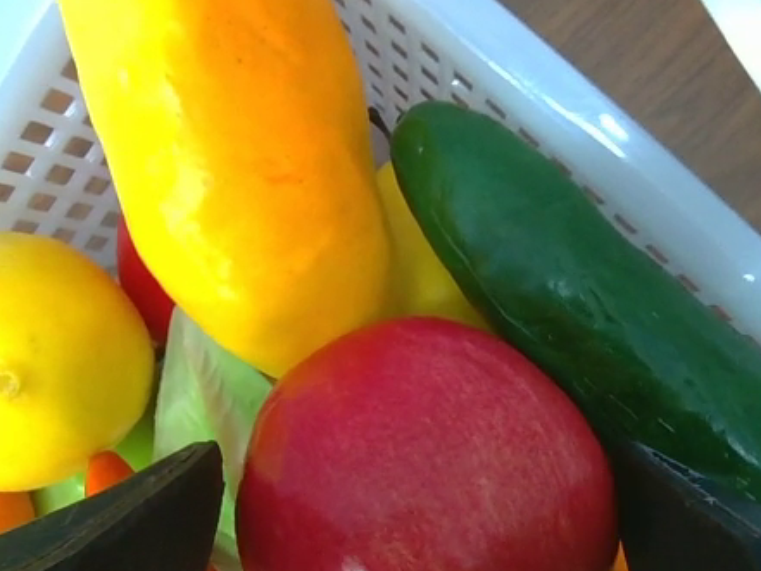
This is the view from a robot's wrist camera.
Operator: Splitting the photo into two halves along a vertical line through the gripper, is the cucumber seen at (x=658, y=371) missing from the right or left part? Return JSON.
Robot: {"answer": "left"}
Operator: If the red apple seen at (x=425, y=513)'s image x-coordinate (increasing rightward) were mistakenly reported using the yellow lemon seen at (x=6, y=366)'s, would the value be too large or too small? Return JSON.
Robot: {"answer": "too small"}
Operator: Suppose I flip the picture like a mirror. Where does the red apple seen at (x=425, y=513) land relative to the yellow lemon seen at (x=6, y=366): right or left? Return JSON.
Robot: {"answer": "left"}
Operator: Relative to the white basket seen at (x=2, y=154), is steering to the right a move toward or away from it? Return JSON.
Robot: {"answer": "away from"}
